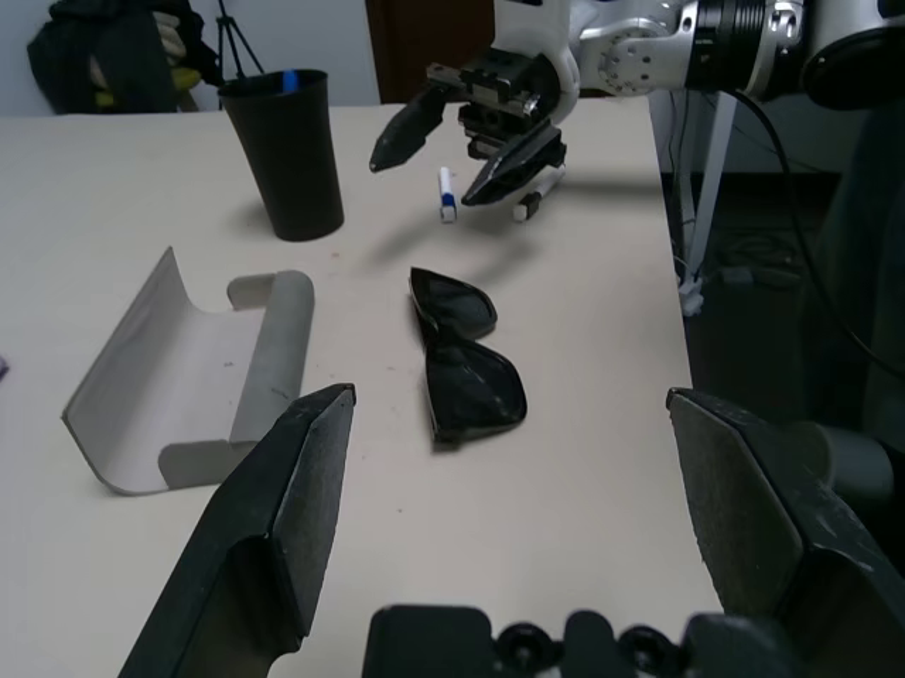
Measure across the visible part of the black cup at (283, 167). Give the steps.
True size: about 13.0 cm
Endpoints: (272, 73), (292, 240)
Apparent size = sqrt((292 - 272)^2 + (240 - 73)^2) = 168 px
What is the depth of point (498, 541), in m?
0.217
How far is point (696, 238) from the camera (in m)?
1.466
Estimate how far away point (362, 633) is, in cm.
19.3
